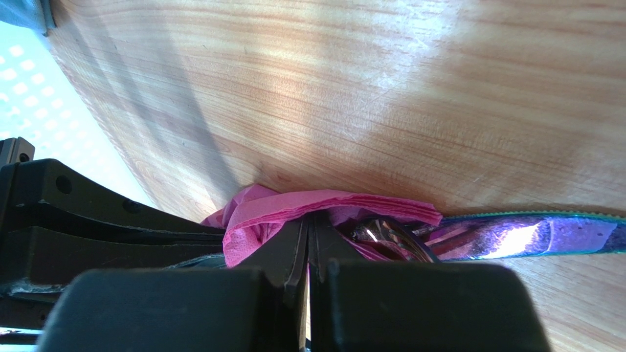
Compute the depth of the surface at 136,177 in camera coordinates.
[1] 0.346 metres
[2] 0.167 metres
[1] 0.346 metres
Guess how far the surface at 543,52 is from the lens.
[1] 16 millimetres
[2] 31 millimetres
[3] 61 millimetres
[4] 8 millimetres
[3] 61 millimetres
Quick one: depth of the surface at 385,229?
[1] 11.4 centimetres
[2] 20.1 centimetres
[1] 11.4 centimetres
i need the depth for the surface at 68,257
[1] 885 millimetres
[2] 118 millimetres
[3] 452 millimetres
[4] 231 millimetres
[2] 118 millimetres
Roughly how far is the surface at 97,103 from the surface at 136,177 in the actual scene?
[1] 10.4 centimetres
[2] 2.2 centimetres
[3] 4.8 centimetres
[1] 10.4 centimetres
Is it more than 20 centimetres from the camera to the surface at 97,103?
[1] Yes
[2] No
[1] Yes
